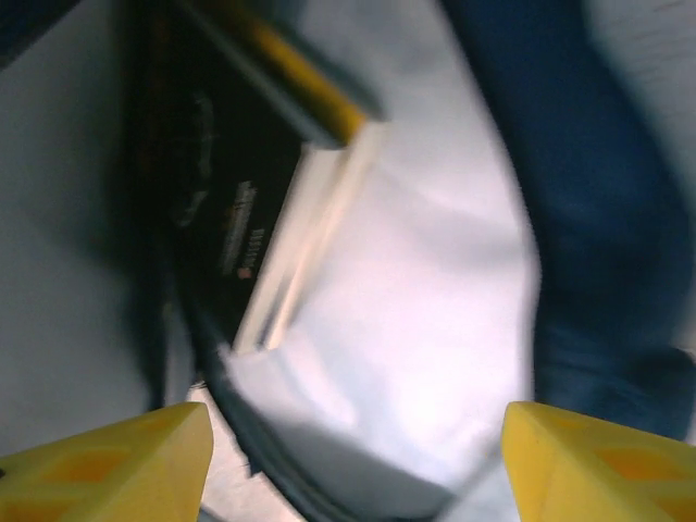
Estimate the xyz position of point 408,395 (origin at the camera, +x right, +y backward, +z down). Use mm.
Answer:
(34, -248, 76)

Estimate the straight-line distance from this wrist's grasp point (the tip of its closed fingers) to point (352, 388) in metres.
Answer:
0.193

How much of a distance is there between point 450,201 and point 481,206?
0.016 m

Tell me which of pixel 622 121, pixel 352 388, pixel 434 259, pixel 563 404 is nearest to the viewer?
pixel 622 121

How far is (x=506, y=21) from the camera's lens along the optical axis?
0.537 ft

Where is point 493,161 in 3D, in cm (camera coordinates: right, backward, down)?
(6.3, -18.7, -4.6)

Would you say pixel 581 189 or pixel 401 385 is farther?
pixel 401 385

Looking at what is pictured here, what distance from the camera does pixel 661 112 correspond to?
0.140 meters

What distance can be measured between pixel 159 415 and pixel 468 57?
179 millimetres

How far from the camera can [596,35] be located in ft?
0.490

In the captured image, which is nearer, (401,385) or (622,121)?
(622,121)

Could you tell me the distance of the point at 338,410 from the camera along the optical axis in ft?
0.967

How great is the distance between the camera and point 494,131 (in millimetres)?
183

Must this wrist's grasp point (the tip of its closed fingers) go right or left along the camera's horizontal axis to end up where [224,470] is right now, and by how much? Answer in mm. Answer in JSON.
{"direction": "left", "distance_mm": 143}

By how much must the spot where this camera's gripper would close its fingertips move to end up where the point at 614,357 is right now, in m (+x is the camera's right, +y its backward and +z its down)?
(0.100, -0.069, 0.001)

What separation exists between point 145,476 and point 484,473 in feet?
0.640

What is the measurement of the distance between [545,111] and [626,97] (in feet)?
0.088

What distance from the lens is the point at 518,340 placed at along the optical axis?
0.191m

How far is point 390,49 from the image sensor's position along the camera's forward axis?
20.8cm

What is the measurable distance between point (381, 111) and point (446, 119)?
0.036 meters

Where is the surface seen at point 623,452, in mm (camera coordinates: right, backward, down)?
(45, -70, 31)

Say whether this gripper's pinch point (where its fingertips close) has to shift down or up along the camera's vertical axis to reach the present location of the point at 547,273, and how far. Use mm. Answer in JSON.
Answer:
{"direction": "up", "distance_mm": 31}

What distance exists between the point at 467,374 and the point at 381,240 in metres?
0.083

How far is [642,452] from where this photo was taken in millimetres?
69

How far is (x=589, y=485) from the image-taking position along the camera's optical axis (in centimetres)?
6.1

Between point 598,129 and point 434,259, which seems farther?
point 434,259

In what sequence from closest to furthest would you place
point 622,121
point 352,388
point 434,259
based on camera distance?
point 622,121, point 434,259, point 352,388
